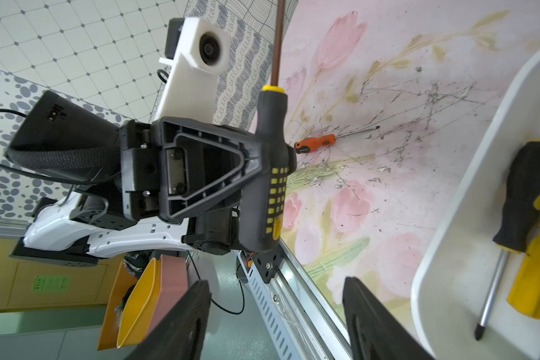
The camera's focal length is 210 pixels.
Question: Where's the orange screwdriver relative to the claw, left or right?
Answer: right

Question: wrist cam says up or down from the gripper's centerline for the black-and-yellow handle at (263, 194)?
Answer: up

Question: sideways move needed to align with the black-and-yellow handle at (263, 194)?
Answer: 0.3 inches to the left

